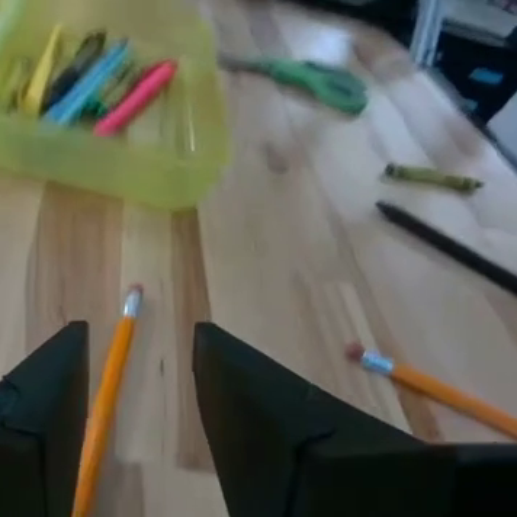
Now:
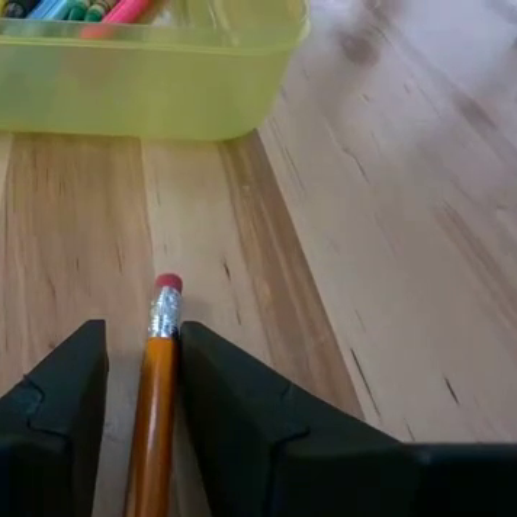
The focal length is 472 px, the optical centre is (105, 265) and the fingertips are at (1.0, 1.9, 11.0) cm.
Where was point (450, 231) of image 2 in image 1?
[296, 289]
